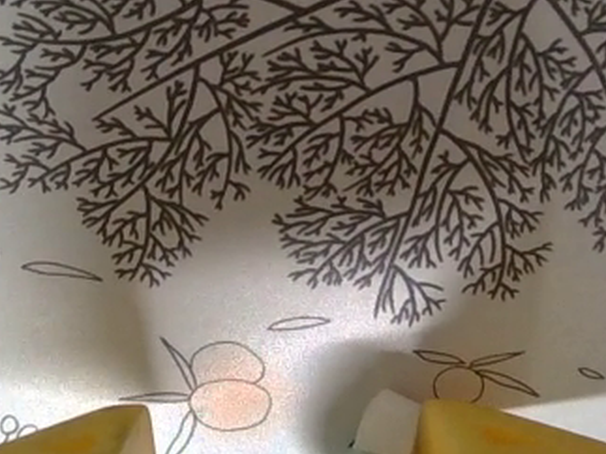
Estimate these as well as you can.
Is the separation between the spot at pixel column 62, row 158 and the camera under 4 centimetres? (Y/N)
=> N.
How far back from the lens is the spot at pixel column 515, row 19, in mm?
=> Roughly 77 millimetres.
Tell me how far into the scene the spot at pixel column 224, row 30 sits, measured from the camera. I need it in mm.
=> Roughly 78 millimetres.
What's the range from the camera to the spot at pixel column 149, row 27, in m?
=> Roughly 0.078 metres.
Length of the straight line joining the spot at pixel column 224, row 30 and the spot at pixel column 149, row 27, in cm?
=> Roughly 0.8 centimetres.
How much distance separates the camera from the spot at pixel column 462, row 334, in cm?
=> Roughly 9.6 centimetres.
